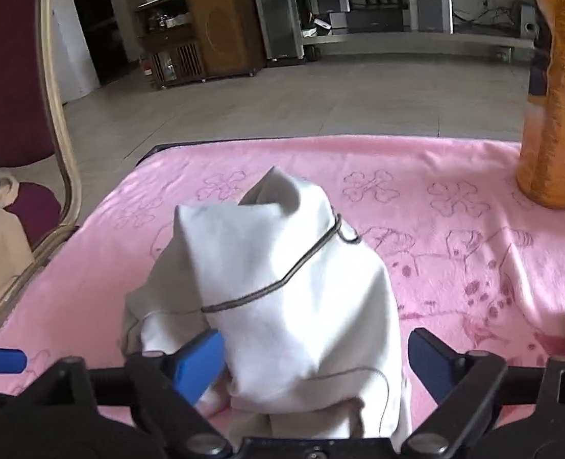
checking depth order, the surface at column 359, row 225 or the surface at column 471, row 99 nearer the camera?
the surface at column 359, row 225

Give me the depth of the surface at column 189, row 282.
230 mm

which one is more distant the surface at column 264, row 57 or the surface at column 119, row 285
the surface at column 264, row 57

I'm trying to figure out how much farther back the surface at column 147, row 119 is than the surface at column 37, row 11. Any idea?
1599 mm

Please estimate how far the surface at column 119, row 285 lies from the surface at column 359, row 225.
260 mm

